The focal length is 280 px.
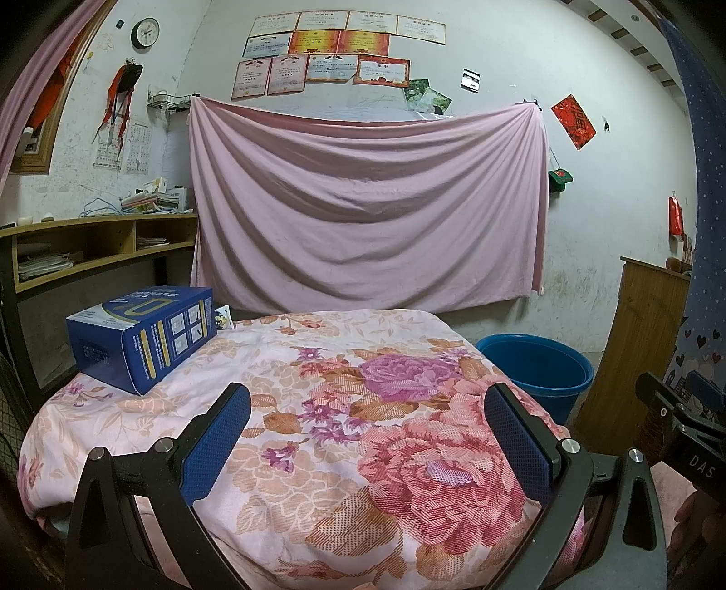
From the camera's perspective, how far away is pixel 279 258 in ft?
3.948

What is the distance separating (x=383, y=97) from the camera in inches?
43.68

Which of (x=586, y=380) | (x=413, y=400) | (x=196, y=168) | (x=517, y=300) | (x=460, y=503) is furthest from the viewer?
(x=517, y=300)

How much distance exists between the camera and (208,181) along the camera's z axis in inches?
41.97

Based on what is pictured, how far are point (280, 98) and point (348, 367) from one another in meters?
1.420

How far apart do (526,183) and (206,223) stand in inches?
63.37

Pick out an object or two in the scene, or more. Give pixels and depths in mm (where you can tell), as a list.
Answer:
- round wall clock (145,32)
- pink floral cloth (317,454): 185 mm
- pink sheet (363,204): 1207 mm
- dark blue rectangular cardboard box (143,338): 218 mm

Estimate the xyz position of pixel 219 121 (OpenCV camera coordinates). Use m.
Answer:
(-0.721, -0.919, 1.021)

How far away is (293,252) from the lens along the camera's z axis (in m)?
1.215

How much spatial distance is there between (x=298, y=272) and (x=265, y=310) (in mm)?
237

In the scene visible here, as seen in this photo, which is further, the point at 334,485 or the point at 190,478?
the point at 334,485

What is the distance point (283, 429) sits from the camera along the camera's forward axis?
0.211 metres

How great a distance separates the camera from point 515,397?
88mm

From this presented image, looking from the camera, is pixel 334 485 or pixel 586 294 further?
pixel 586 294

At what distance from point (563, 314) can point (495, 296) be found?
632 mm

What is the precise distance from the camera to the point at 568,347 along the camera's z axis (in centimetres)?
51.6

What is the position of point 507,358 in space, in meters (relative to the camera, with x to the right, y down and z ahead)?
(0.343, 0.125, 0.598)

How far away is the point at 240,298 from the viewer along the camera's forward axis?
1.225 metres
